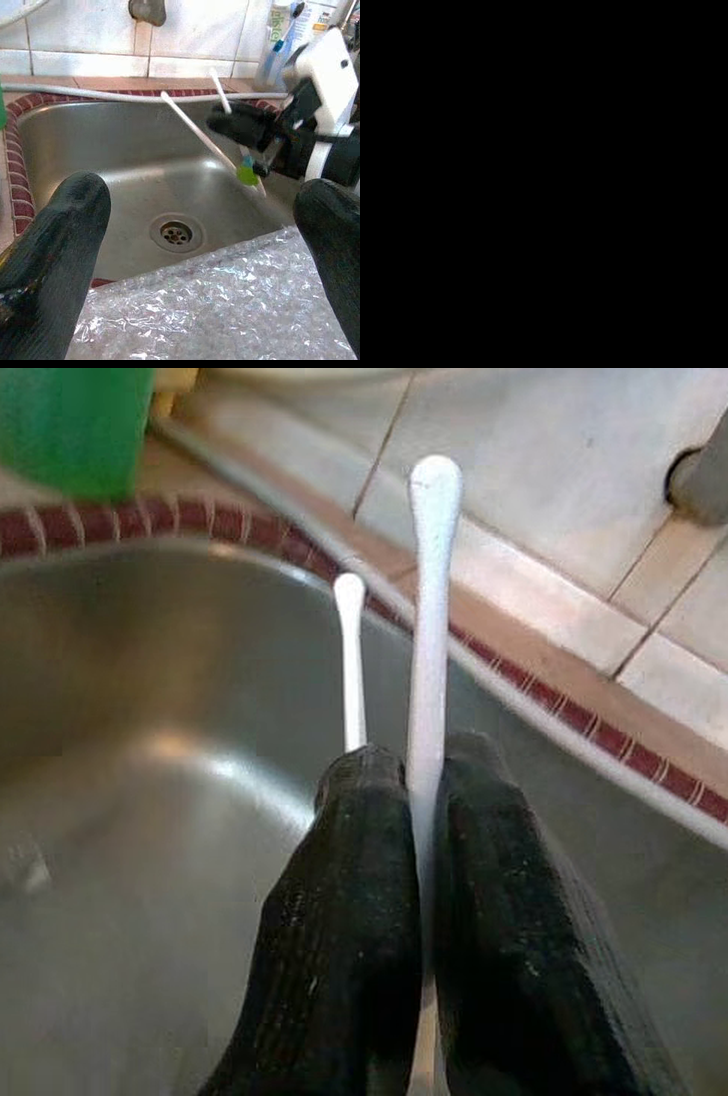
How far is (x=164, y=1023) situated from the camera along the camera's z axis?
0.26 meters

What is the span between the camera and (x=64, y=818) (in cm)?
30.2

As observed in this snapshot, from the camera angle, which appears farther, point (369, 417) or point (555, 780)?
point (369, 417)

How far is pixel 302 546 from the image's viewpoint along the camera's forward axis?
32.0cm

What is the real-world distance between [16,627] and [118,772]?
0.11 metres

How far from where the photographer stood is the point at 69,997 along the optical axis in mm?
254

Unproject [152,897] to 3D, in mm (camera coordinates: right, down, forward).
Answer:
(-106, 83, 303)

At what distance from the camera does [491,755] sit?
83 millimetres

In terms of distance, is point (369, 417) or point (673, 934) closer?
point (673, 934)

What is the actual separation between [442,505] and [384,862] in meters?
0.06

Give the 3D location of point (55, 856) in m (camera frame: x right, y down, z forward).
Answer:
(-0.150, 0.061, 0.291)

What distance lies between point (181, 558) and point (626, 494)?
234 millimetres

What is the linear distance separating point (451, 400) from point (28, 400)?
0.712ft

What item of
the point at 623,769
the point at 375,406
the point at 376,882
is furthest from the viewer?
the point at 375,406

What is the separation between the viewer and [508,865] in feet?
0.20

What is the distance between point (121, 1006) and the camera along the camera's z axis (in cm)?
26.0

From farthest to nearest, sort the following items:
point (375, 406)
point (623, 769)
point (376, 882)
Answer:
point (375, 406) > point (623, 769) > point (376, 882)

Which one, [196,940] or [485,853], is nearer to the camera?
[485,853]

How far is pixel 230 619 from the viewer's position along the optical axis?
0.32 meters

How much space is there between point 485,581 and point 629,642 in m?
0.09

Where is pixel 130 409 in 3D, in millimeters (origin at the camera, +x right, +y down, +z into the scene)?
(-94, -129, 240)

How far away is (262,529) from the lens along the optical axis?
31.7 centimetres

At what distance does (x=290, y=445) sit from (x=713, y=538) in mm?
251
